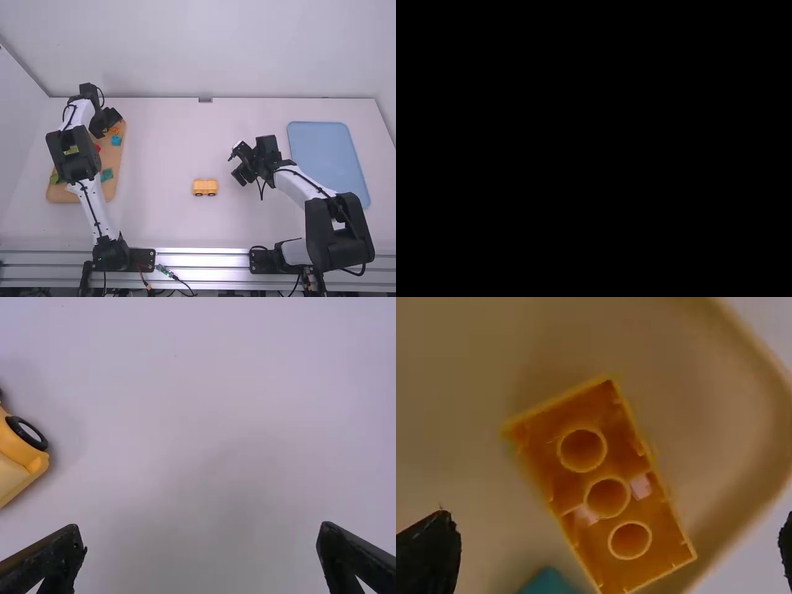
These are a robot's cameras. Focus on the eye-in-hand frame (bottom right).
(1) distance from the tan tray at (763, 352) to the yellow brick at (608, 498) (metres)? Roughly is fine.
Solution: My estimate is 0.07 m.
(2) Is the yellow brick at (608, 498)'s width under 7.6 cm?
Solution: Yes
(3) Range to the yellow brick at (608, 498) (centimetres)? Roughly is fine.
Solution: Roughly 11 cm from the viewpoint.
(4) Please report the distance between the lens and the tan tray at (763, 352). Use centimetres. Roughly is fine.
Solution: About 12 cm from the camera.
